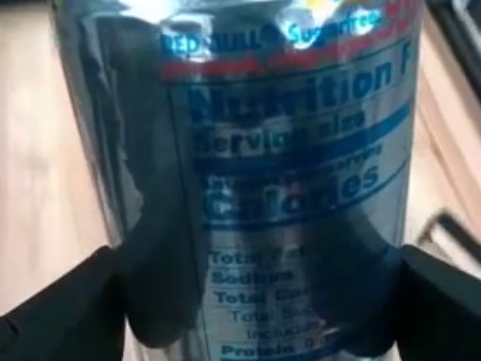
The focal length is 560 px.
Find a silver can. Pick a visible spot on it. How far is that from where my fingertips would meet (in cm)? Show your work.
Where the fingertips would meet: at (265, 266), depth: about 10.9 cm
Silver can: at (242, 151), depth: about 7.2 cm
Ahead = object depth - fingertip depth = 7.2 - 10.9 = -3.7 cm
Right of the fingertips: about -0.7 cm
Down from the fingertips: about -2.1 cm
Distance = sqrt(ahead^2 + right^2 + down^2) = sqrt((-3.7)^2 + (-0.7)^2 + (-2.1)^2) = 4.3 cm
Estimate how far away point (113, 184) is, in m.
0.08
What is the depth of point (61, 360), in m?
0.07
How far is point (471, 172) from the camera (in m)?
0.54
